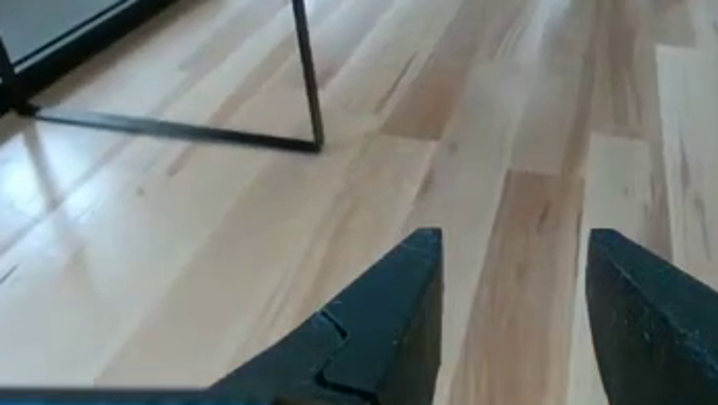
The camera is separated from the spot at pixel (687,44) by 19.1in.
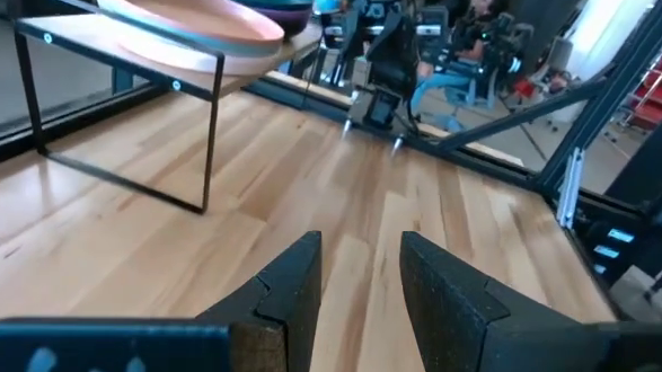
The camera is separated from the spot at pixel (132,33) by 12.5in.
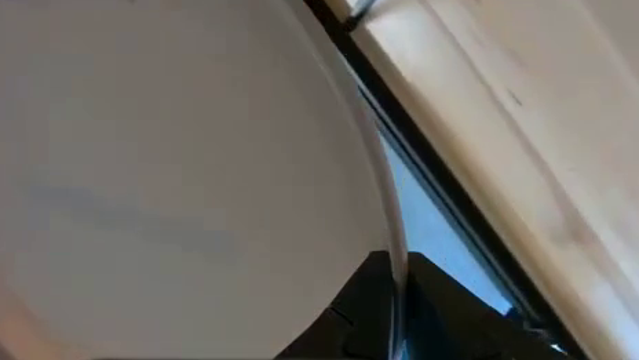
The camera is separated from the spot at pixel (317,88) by 4.3in.
